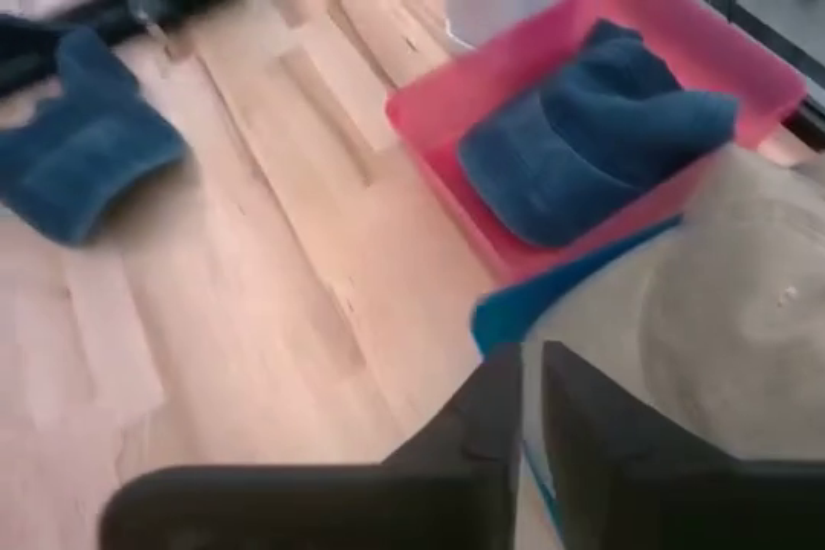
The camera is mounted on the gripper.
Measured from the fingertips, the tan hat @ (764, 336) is 155mm away.
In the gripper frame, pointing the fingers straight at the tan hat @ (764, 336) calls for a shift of 112mm right and 44mm down.
